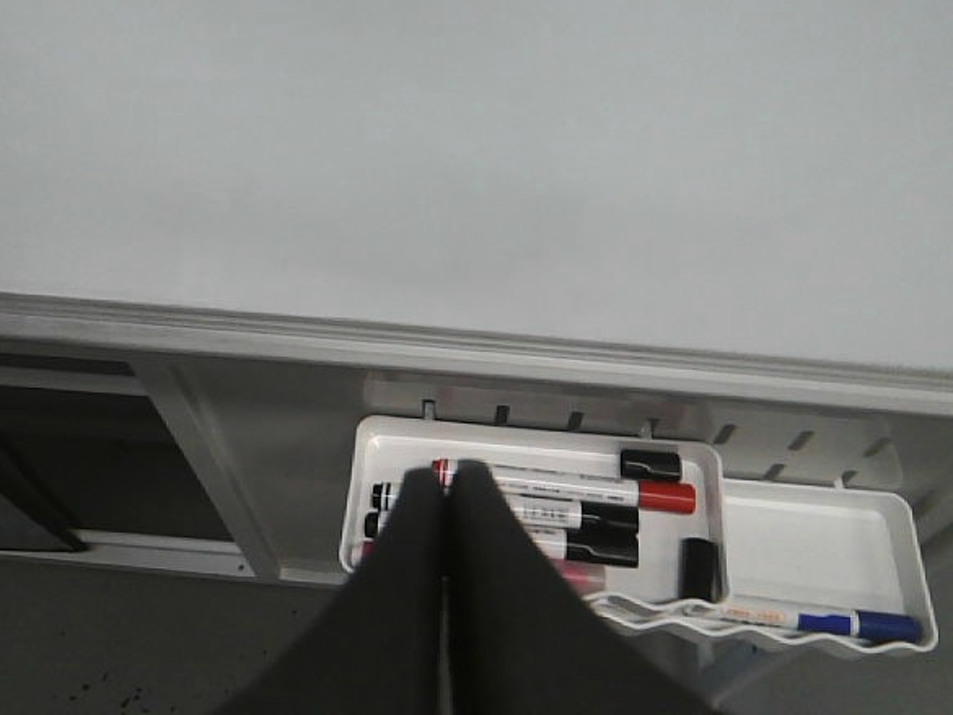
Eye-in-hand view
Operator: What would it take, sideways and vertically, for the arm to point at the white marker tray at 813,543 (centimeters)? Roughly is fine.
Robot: 21 centimetres right, 22 centimetres down
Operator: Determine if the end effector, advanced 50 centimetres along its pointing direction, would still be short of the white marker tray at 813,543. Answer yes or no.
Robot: no
